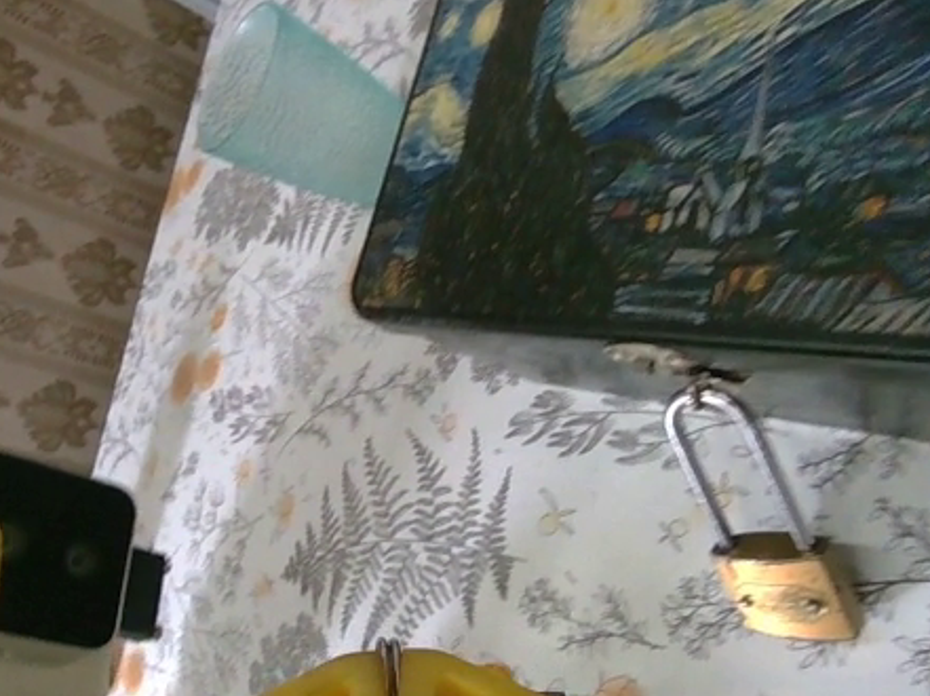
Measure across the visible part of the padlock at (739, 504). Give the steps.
Physical span ~ 7.2 cm
Edge pixels: (675, 397), (820, 639)
Span in pixels = sqrt((820 - 675)**2 + (639 - 397)**2) = 282 px
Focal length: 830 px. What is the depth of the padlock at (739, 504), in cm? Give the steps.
Depth = focal length * physical span / span in pixels = 830 * 7.2 / 282 = 21.2 cm
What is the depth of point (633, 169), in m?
0.195
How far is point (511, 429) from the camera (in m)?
0.324
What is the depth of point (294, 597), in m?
0.410
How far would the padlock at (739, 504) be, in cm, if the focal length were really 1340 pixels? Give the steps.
Depth = focal length * physical span / span in pixels = 1340 * 7.2 / 282 = 34.2 cm
